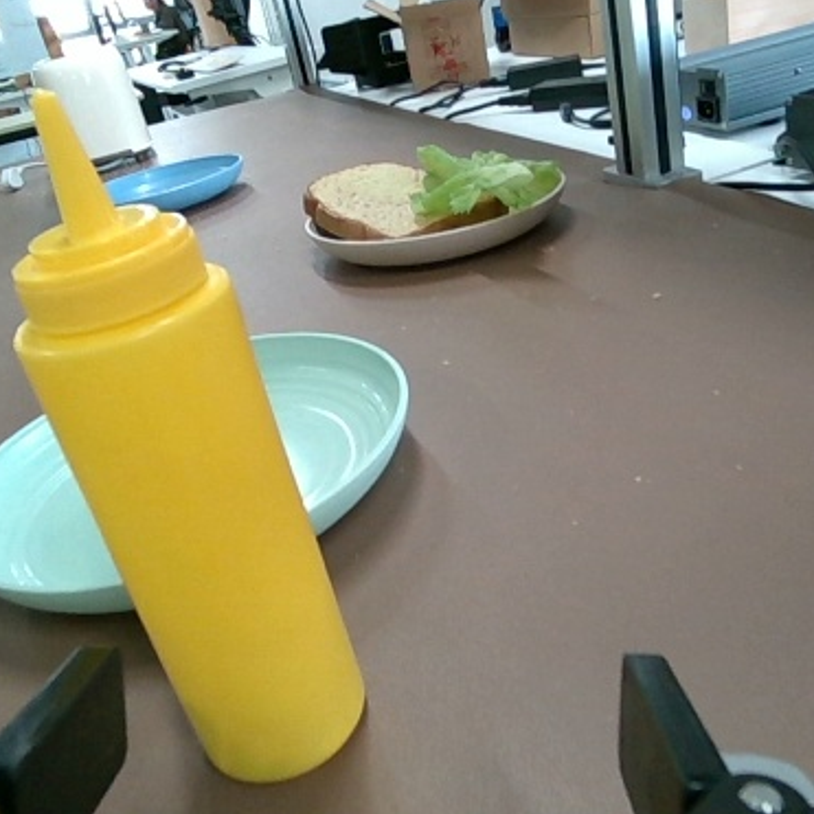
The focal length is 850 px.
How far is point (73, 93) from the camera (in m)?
1.18
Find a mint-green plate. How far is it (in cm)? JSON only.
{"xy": [23, 536], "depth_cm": 34.4}
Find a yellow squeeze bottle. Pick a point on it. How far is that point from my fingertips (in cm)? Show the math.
Where the fingertips would meet: at (379, 673), depth: about 16.4 cm
Yellow squeeze bottle: at (134, 349), depth: about 17.0 cm
Forward = object depth - fingertip depth = 17.0 - 16.4 = 0.6 cm
Right of the fingertips: about -4.9 cm
Down from the fingertips: about -6.3 cm
Straight-line distance = sqrt(forward^2 + right^2 + down^2) = sqrt(0.6^2 + (-4.9)^2 + (-6.3)^2) = 8.0 cm
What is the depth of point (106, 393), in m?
0.17
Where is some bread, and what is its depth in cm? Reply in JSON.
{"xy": [365, 200], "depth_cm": 64.2}
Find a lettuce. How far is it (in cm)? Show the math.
Pixel: (457, 183)
Edge pixels: (424, 179), (560, 179)
Size in pixels = 560 - 424 = 136 px
Physical size: about 10.3 cm
Depth = focal length * physical size / size in pixels = 850 * 10.3 / 136 = 64.4 cm
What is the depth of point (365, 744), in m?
0.23
